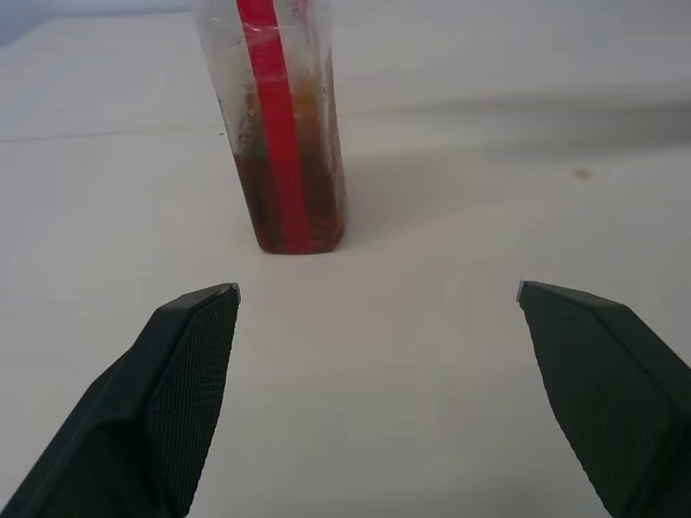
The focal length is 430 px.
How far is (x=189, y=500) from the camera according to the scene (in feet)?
0.230

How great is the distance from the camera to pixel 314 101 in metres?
0.168

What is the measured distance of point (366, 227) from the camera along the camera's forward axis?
219mm

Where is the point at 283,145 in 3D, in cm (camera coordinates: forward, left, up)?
(17.6, 2.6, 4.8)

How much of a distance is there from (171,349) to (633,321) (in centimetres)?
7.8

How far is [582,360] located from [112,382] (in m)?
0.079

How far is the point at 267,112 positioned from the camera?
16.8cm

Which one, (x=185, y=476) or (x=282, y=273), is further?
(x=282, y=273)

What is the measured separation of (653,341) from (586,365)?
0.012 m

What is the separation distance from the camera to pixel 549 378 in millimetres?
90

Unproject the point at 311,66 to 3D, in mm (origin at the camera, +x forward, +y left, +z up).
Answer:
(160, 13, 74)

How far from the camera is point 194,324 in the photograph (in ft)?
0.245

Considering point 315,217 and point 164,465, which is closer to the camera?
point 164,465

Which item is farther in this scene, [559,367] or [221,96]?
[221,96]

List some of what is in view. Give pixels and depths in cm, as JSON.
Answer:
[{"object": "amber-red drink", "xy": [288, 206], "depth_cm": 19.4}]

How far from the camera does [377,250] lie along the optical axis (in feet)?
0.677

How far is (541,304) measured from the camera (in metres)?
0.093

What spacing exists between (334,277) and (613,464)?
0.138 m
